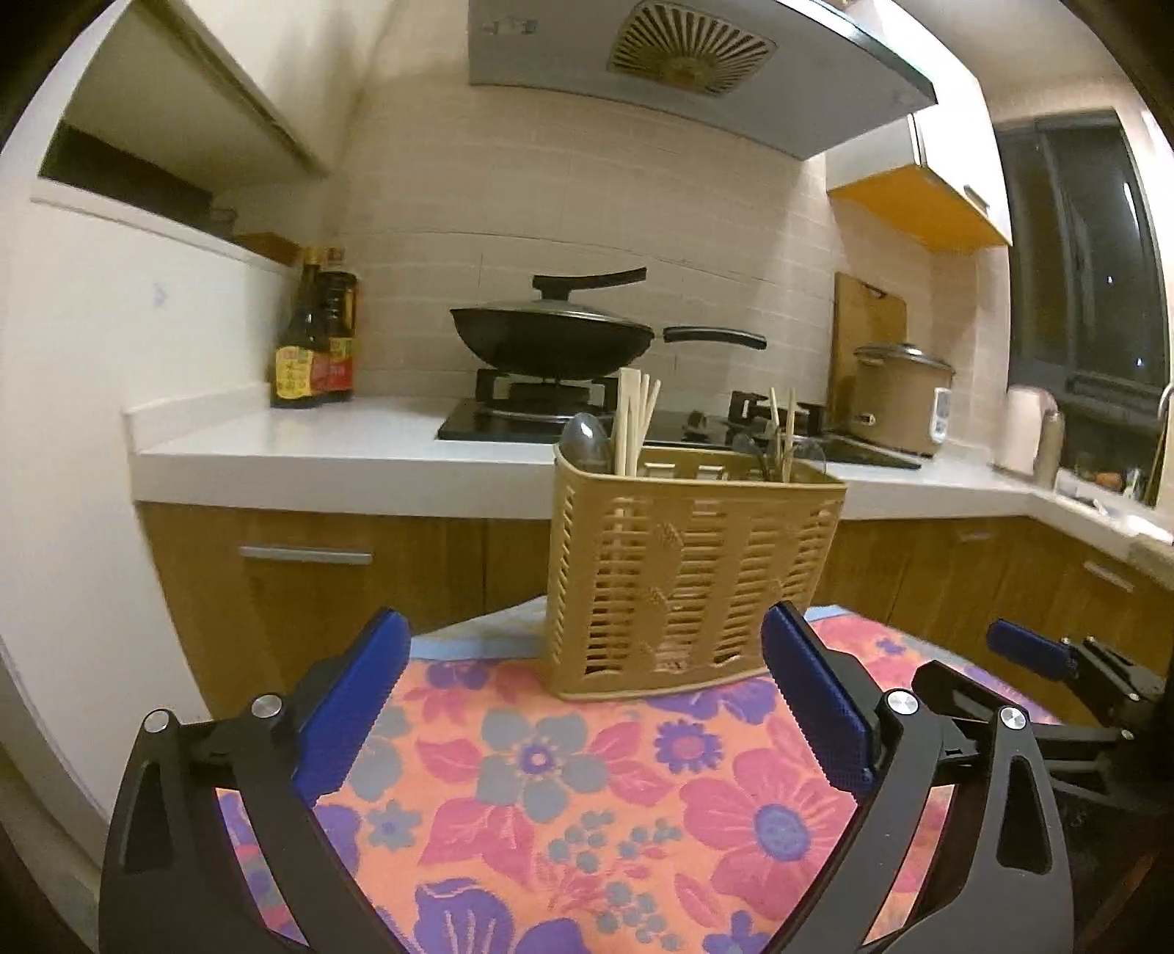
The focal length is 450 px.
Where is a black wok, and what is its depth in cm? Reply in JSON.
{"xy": [552, 339], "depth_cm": 55.8}
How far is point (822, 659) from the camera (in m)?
0.080
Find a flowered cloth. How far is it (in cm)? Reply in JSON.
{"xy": [499, 816], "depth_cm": 16.8}
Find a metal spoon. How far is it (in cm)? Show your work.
Pixel: (585, 442)
Edge pixels: (558, 443), (610, 443)
Apparent span = 610 - 558 = 52 px
Real span ≈ 3.2 cm
Depth = focal length × real span / apparent span = 450 × 3.2 / 52 = 27.7 cm
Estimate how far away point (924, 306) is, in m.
1.100
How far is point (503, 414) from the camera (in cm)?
60.8
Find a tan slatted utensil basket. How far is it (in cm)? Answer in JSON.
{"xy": [670, 564], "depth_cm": 23.7}
